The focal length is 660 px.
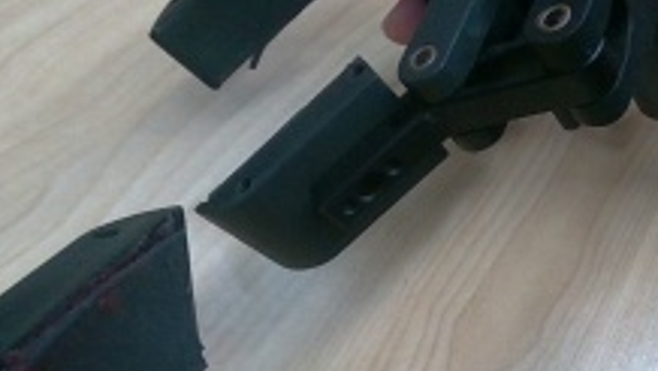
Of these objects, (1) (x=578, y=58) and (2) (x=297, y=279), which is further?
(2) (x=297, y=279)

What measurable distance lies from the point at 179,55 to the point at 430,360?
0.339 feet

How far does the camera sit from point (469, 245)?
0.635 feet

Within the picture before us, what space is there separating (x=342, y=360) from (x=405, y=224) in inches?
1.88

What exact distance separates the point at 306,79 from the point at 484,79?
5.11 inches

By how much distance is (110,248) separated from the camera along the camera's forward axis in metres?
0.085

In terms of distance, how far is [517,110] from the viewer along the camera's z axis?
0.109 m

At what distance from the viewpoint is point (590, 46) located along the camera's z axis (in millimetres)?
100

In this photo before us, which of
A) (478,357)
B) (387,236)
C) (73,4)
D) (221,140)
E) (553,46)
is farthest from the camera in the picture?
(73,4)

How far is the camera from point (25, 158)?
20.8 centimetres

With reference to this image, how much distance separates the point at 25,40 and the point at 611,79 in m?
0.202

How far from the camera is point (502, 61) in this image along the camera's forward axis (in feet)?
0.358

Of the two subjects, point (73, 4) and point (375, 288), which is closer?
point (375, 288)

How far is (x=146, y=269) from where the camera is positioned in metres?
0.085

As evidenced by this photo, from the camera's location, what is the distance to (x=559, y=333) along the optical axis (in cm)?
17.6

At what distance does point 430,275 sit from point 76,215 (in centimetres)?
10.1

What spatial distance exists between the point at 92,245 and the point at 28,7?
0.630 feet

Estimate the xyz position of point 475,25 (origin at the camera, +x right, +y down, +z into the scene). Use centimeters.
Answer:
(2.5, -2.7, 10.9)

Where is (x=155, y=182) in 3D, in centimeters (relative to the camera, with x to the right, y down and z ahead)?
(-5.0, -0.1, 20.4)

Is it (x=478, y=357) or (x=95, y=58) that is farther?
(x=95, y=58)

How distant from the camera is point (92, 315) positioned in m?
0.074

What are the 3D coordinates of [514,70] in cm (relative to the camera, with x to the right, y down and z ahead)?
(3.1, -1.9, 10.7)

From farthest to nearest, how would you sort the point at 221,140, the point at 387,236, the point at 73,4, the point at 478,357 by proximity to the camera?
1. the point at 73,4
2. the point at 221,140
3. the point at 387,236
4. the point at 478,357
